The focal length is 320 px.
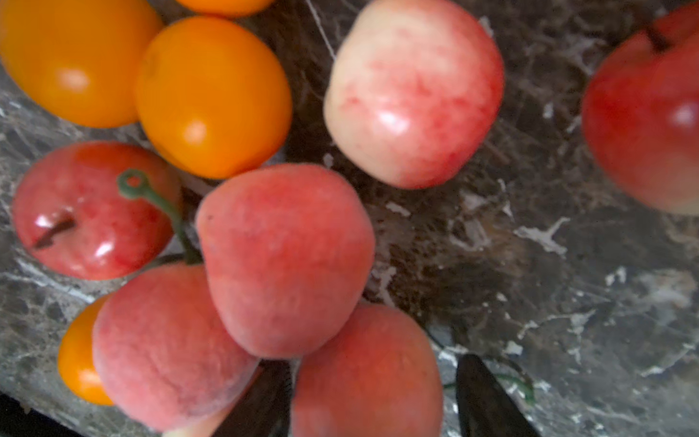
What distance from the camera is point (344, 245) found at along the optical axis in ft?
0.212

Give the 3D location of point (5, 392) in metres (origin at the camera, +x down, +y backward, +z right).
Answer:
(0.079, -0.179, -0.169)

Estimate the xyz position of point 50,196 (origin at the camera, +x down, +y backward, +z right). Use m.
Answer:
(-0.005, -0.080, -0.069)

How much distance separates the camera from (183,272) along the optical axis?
0.086 m

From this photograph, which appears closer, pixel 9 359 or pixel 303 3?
pixel 303 3

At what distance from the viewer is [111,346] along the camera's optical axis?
3.18 inches

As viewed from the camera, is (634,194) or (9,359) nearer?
(634,194)

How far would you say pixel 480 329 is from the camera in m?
0.102

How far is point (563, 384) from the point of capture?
10.2 centimetres

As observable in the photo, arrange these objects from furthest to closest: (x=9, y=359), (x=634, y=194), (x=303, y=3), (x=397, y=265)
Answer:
1. (x=9, y=359)
2. (x=397, y=265)
3. (x=303, y=3)
4. (x=634, y=194)

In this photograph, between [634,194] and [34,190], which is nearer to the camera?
[634,194]

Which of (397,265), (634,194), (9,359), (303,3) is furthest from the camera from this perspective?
(9,359)

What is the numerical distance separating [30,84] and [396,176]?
81mm

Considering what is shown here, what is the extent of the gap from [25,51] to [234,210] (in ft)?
0.180

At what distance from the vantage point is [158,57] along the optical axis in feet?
0.214

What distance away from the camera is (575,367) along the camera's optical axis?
0.099 meters

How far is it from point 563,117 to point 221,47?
0.260ft

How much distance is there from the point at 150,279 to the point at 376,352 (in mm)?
58

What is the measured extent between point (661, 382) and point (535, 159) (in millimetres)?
77

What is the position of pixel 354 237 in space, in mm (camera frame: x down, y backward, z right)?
(3, -67, 1)

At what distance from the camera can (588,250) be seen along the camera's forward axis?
85 millimetres

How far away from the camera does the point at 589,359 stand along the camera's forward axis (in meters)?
0.097
